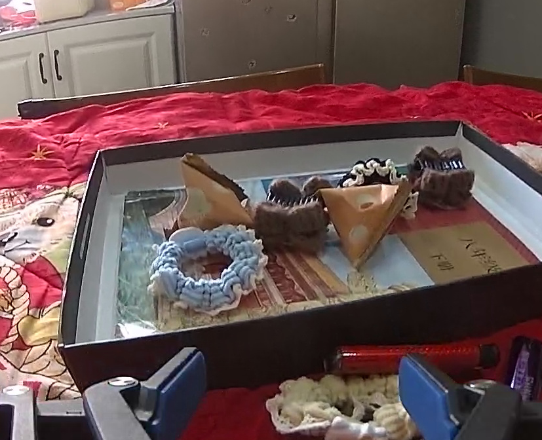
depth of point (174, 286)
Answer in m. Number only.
0.251

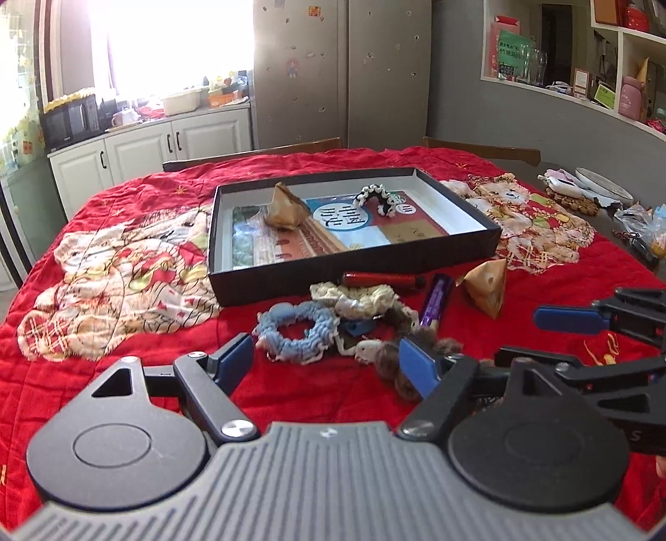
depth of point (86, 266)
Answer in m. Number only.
0.321

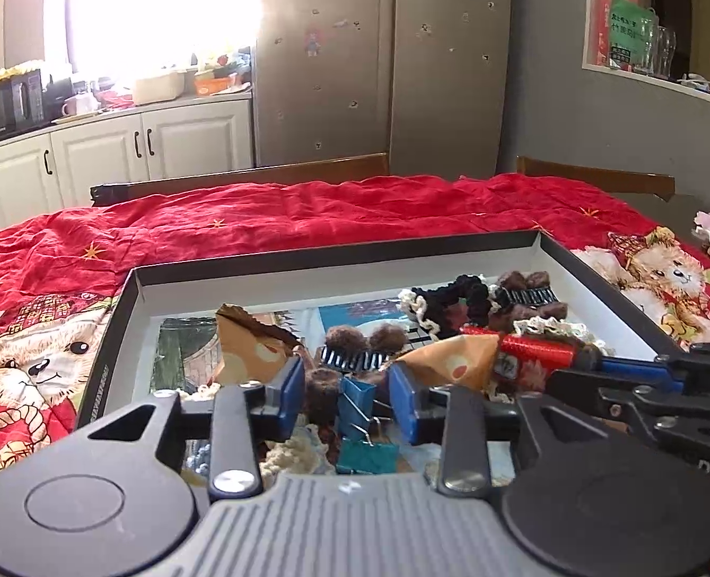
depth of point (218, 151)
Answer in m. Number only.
1.473

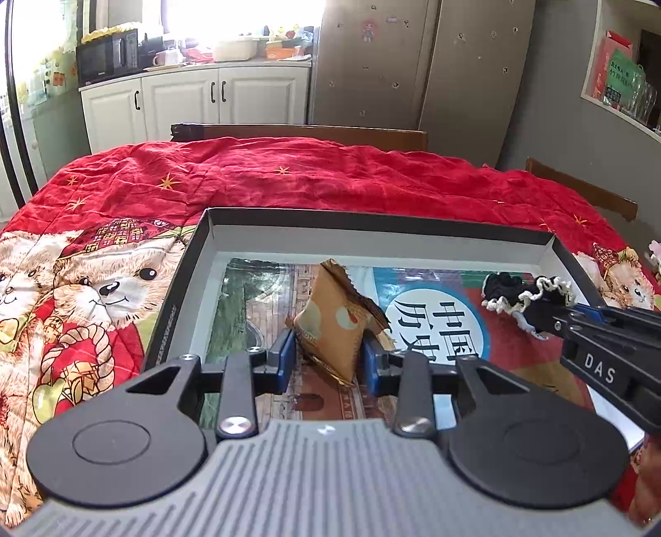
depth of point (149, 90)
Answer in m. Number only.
1.236

